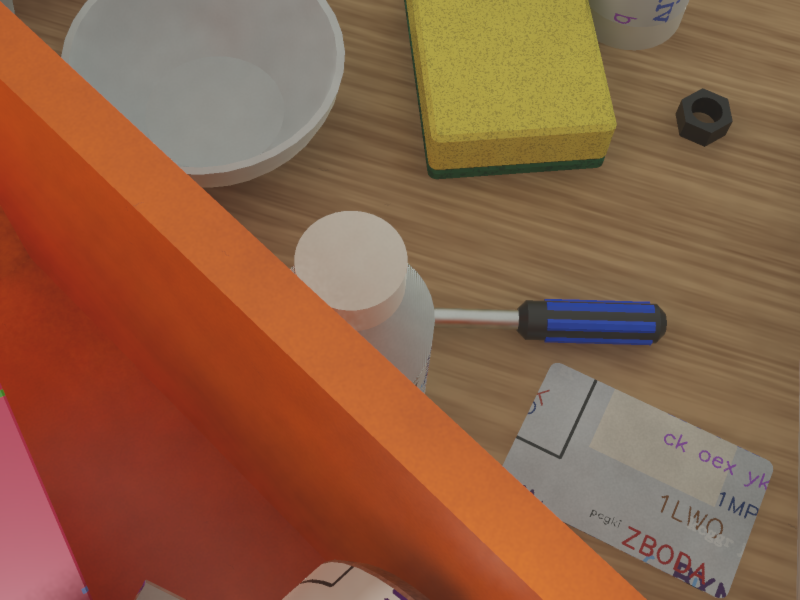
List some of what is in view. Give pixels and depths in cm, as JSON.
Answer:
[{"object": "card", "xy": [640, 478], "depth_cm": 38.4}, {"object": "bowl", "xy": [214, 77], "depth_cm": 45.1}]

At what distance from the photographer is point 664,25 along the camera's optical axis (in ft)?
1.505

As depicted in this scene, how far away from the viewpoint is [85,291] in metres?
0.364

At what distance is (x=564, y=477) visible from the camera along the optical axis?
1.258 ft

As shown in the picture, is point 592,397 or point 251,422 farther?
point 592,397

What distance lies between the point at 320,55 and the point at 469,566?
0.263m

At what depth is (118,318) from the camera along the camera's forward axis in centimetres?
35.0

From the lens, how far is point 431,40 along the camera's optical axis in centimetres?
43.2

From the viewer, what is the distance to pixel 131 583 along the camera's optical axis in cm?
36.0

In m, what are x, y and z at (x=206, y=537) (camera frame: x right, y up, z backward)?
(-0.065, -0.080, -0.368)

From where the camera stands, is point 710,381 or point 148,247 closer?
point 148,247

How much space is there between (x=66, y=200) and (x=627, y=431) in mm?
213

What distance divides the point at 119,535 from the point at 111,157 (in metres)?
0.174

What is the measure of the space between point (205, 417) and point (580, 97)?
0.189 m

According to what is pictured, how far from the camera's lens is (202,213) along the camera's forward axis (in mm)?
231

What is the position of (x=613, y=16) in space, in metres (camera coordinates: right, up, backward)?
(0.089, 0.118, -0.454)

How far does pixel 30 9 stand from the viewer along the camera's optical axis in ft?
1.537

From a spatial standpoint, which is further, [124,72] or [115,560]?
[124,72]
